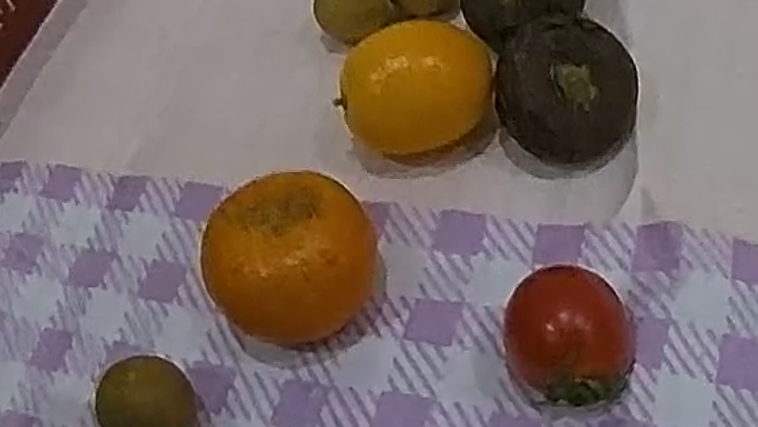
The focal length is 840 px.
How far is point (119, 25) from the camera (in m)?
0.282
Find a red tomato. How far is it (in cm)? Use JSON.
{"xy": [569, 330], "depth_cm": 17.3}
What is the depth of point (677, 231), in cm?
20.5
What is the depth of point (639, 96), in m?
0.232
